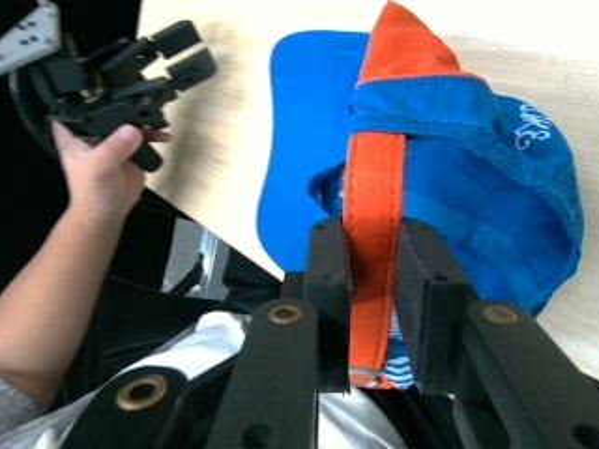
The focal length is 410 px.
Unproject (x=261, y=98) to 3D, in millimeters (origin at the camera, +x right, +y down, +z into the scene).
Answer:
(-32, -110, 357)

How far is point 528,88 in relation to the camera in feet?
0.643

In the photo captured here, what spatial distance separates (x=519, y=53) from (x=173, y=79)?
26.7 centimetres

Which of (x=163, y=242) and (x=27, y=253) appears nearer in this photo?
(x=27, y=253)

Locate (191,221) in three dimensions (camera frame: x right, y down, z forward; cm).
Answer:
(-39.7, -1.0, 155.9)

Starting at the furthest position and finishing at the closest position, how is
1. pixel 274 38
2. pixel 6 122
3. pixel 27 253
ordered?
pixel 27 253, pixel 6 122, pixel 274 38

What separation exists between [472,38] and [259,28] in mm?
204

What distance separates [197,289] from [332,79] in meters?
1.368

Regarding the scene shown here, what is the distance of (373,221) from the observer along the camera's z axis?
0.107 m

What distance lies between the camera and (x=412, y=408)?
1.014 feet

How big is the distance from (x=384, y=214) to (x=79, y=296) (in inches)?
17.13

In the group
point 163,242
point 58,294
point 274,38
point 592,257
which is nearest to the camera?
point 592,257

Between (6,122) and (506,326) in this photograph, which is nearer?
(506,326)

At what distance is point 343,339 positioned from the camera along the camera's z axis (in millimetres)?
79

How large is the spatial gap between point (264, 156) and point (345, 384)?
0.947 ft

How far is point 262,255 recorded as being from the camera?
1.167 feet

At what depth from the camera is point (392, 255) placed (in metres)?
0.108

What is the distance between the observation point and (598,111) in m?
0.174

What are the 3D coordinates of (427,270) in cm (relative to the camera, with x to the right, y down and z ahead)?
(2.5, 0.9, 7.7)

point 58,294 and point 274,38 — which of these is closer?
point 274,38

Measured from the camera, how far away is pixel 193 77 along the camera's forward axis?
1.155 ft

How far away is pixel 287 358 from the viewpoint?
6.1 centimetres

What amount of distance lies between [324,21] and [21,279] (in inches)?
15.65
